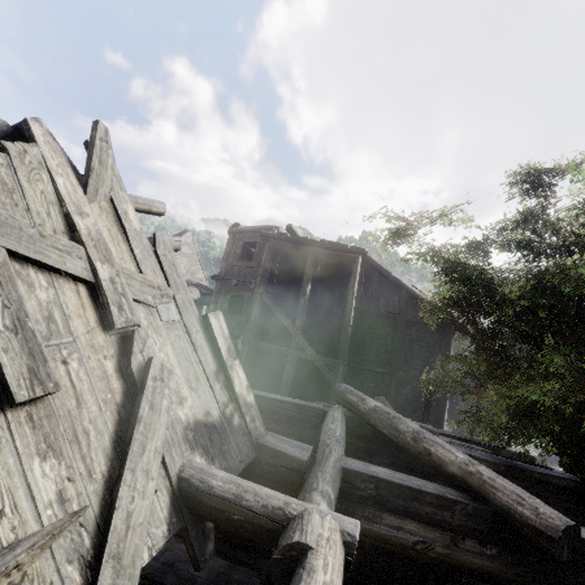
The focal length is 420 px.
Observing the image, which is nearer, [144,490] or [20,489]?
[20,489]

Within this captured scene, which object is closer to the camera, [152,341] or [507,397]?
[152,341]

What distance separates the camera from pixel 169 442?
4.22 meters

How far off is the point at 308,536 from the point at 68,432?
2143mm

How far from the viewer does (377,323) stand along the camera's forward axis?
21857mm

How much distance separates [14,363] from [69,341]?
0.64 meters

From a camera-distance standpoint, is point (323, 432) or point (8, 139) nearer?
point (8, 139)

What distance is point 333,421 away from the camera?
6.97m

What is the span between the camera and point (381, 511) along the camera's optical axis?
538cm

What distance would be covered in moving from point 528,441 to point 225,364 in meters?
9.92

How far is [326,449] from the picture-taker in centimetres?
590

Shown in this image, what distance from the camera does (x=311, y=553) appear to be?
3322mm

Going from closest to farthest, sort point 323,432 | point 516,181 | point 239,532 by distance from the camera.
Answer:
point 239,532 < point 323,432 < point 516,181

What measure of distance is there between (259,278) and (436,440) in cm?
1528

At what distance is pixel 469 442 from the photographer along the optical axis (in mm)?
8864

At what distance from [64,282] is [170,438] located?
1857 millimetres

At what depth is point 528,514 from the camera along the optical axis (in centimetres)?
482

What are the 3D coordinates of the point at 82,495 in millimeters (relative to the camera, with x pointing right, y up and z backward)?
(-1633, -1581, -3298)

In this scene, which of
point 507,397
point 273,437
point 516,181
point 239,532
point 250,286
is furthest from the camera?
point 250,286

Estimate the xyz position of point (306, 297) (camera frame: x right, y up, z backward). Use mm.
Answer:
(670, -214, -20368)

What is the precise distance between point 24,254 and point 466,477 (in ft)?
19.1

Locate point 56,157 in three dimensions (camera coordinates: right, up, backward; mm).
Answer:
(-2638, 1506, -4636)

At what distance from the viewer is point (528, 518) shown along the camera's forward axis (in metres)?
4.81
